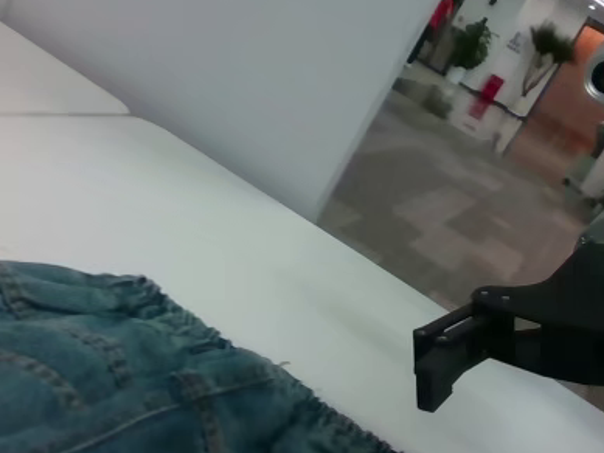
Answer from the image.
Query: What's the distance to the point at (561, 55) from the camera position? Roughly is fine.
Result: The camera is 5.70 m from the point at (561, 55).
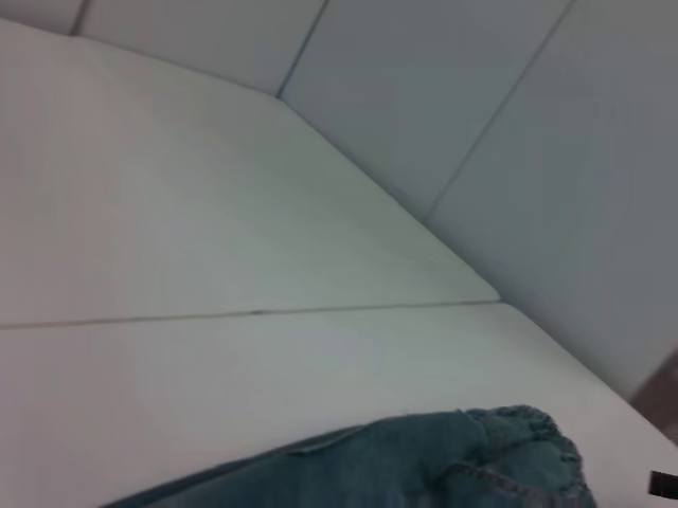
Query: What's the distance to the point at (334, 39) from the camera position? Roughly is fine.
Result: The camera is 1.11 m from the point at (334, 39).
